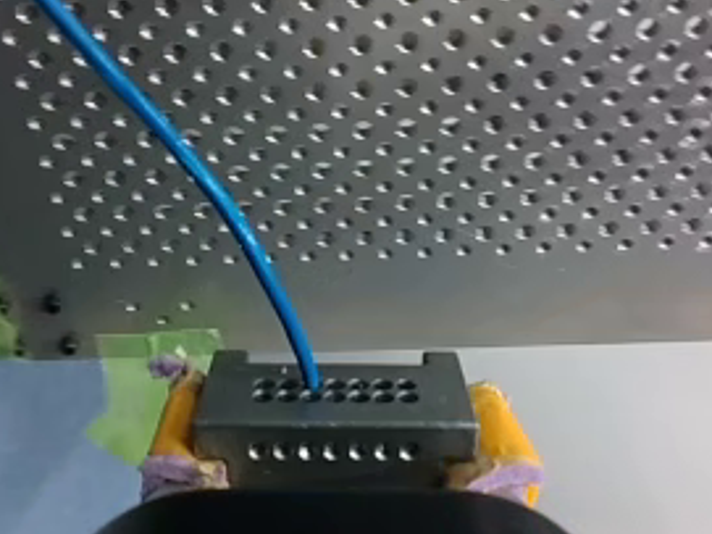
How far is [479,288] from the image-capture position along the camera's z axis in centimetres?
42.3

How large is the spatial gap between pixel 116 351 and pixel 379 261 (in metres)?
0.16

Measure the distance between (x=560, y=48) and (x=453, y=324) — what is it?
0.16 meters

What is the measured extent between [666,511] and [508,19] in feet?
1.81

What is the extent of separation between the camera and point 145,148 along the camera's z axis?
1.220 ft

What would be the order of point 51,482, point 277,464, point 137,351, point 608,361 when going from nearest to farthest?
point 277,464 < point 137,351 < point 608,361 < point 51,482

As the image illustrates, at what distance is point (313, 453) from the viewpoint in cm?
12.4

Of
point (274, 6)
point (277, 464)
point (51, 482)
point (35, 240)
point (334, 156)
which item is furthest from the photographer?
point (51, 482)

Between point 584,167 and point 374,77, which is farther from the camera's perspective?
point 584,167

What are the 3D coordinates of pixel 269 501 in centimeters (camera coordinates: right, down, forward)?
(-1.0, 2.6, 8.6)

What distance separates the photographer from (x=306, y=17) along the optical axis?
336mm

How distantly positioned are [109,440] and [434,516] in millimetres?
376

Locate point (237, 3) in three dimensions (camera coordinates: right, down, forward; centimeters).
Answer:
(-5.0, -11.0, 33.3)

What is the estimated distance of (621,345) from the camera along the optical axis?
470mm

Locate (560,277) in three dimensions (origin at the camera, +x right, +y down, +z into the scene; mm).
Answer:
(107, 6, 419)

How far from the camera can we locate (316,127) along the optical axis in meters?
0.37

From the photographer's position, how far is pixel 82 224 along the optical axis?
39.7 cm

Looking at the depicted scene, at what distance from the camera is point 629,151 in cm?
37.8

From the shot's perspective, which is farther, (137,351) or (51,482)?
(51,482)

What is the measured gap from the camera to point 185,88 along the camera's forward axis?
1.162 ft

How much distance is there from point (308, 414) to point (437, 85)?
0.843 feet

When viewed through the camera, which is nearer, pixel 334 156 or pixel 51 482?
pixel 334 156

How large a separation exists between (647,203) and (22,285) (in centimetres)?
32.4
